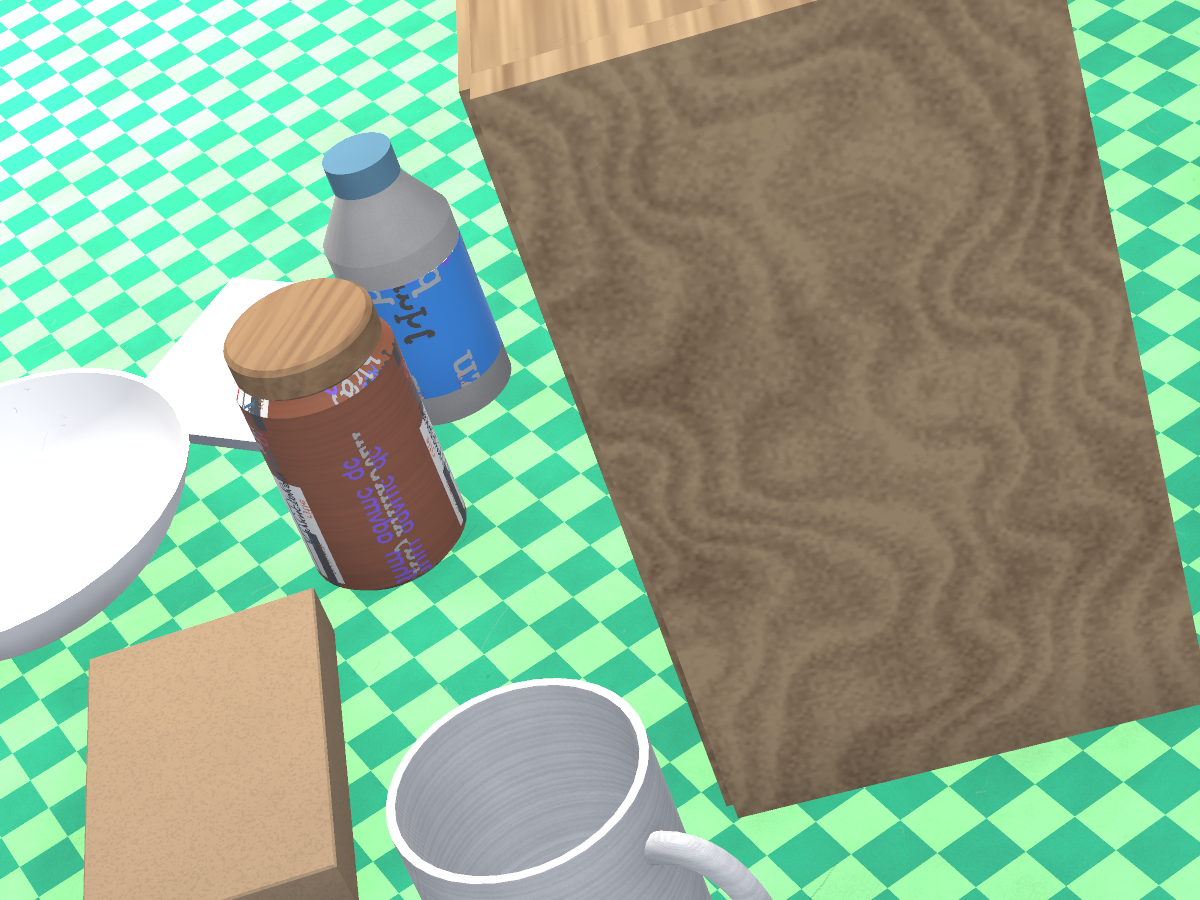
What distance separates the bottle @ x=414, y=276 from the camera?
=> Approximately 110.5 cm.
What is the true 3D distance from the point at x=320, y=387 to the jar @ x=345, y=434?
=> Approximately 2.3 cm.
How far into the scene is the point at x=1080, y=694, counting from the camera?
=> Approximately 89.6 cm.
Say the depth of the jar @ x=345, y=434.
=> Approximately 102.0 cm.
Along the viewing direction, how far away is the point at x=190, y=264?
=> Approximately 131.6 cm.
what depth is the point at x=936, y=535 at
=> Approximately 85.0 cm.
